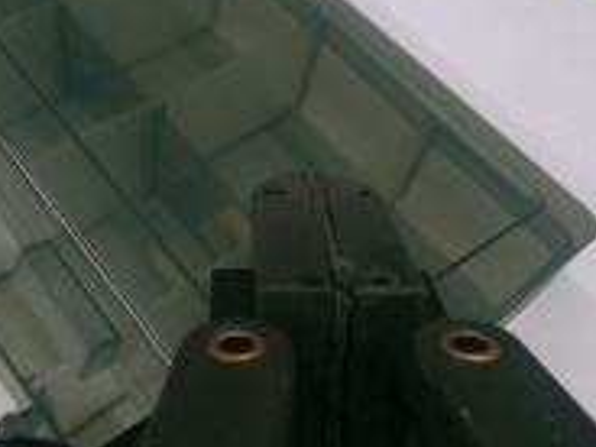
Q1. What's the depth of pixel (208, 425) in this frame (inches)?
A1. roughly 2.4 inches

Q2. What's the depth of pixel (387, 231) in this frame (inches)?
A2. roughly 3.7 inches

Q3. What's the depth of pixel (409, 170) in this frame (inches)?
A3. roughly 8.0 inches

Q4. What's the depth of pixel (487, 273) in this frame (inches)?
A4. roughly 7.0 inches

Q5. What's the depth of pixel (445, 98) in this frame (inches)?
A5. roughly 8.0 inches

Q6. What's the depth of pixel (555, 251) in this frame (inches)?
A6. roughly 7.2 inches

